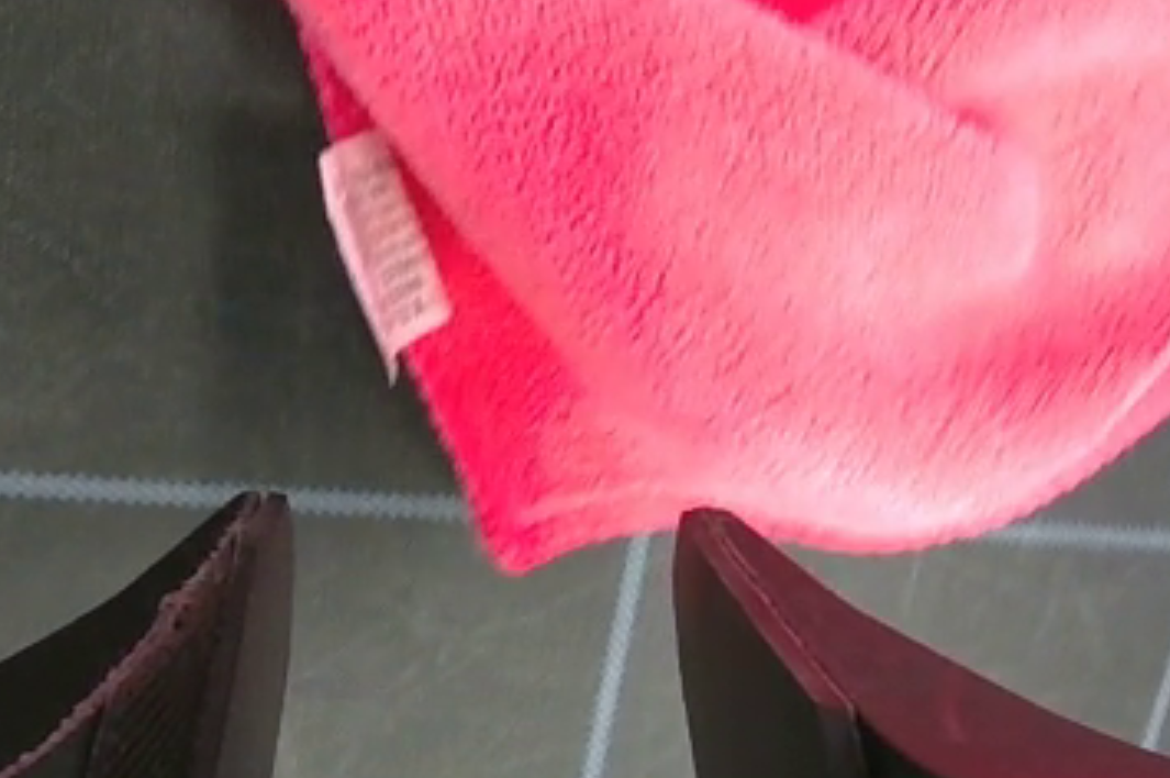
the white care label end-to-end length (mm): 25
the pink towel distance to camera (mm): 160
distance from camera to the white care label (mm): 150
